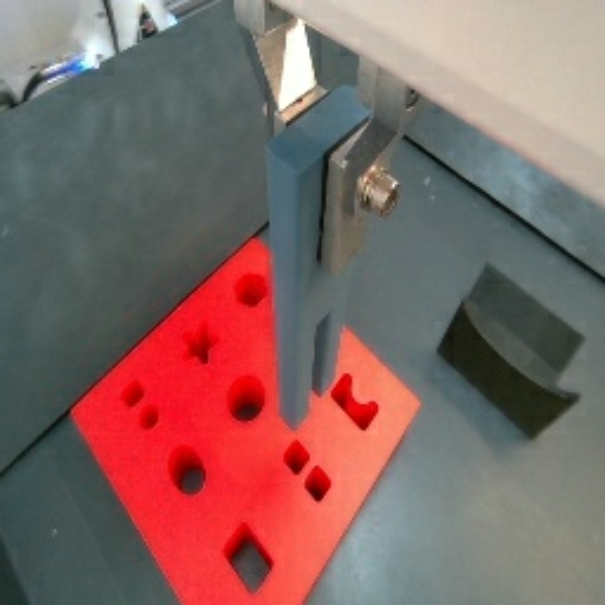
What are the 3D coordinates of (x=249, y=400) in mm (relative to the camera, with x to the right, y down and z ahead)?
(-47, 74, 380)

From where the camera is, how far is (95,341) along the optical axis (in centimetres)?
39.0

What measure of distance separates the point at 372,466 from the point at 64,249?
1.097 feet

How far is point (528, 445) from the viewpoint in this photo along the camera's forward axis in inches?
15.24

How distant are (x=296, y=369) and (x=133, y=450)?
203 mm

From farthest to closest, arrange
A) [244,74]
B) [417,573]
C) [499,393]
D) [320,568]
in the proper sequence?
1. [244,74]
2. [499,393]
3. [417,573]
4. [320,568]

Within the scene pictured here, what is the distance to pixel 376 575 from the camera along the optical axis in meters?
0.328

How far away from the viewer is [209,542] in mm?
290

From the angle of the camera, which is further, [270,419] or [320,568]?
[270,419]

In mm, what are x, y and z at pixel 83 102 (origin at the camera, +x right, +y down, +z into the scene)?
(-206, -148, 356)

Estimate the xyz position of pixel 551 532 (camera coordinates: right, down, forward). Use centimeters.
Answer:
(24.4, 16.3, 34.9)

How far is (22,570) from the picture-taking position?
1.047ft

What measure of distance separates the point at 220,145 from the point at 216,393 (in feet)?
0.773

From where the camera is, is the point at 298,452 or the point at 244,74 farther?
the point at 244,74

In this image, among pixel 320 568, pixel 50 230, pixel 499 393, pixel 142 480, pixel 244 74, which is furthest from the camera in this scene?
pixel 244 74

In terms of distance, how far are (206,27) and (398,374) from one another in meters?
0.370

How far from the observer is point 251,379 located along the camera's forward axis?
358mm

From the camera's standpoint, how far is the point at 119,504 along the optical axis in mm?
345

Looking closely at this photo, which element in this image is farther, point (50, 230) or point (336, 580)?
point (50, 230)

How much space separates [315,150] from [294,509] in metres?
0.249

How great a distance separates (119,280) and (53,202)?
83 mm

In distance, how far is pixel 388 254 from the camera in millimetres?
497

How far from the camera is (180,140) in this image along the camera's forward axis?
1.392ft
